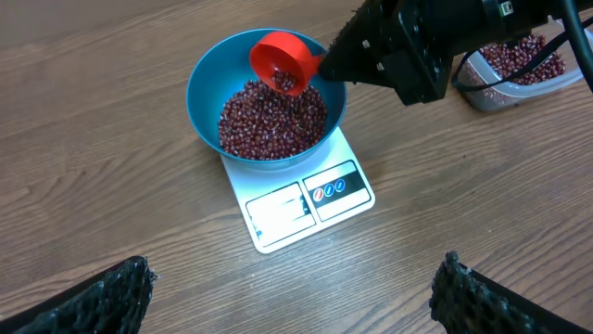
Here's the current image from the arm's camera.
- open gripper how much for the orange scoop (millimeters)?
- Somewhere near 59 millimetres.
- What's the z-distance of the orange scoop from the camera (millimeters)?
- I'd estimate 285 millimetres.
- What's the depth of the white scale in this frame (millimeters)?
- Approximately 356 millimetres.
- Say how far the white scale located at (306, 199) is from the blue bowl located at (206, 85). Measure in millimeters.
- Around 173 millimetres.
